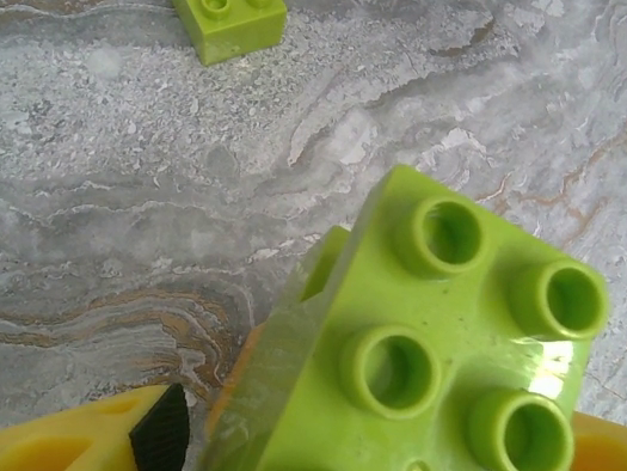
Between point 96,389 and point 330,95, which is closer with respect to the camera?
point 96,389

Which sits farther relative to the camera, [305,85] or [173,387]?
[305,85]

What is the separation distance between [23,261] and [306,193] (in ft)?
0.30

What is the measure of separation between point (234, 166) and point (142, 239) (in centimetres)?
4.0

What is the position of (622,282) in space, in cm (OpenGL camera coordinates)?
(12.4, -1.9, -18.6)

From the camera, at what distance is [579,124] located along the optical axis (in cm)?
20.2

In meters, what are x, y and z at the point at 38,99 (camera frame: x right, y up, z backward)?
(-0.092, 0.045, -0.155)

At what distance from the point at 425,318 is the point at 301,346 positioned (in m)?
0.02

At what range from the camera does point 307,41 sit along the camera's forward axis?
18.3cm

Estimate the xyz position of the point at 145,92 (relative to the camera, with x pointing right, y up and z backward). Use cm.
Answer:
(-5.9, 5.0, -16.4)

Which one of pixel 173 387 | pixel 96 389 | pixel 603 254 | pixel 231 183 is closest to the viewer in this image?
pixel 173 387

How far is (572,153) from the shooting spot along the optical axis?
19.7 cm

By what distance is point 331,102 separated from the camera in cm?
17.9

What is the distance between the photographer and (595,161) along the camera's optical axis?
198mm

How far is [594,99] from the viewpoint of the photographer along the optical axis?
207 millimetres

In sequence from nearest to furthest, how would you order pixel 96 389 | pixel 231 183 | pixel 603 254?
pixel 96 389 → pixel 231 183 → pixel 603 254

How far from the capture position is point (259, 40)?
171 millimetres

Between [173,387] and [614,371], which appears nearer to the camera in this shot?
[173,387]

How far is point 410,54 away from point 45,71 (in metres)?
0.14

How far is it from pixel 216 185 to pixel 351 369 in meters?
0.12

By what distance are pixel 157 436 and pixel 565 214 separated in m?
0.17

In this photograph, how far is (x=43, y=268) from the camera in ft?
0.47

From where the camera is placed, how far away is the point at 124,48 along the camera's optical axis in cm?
16.6
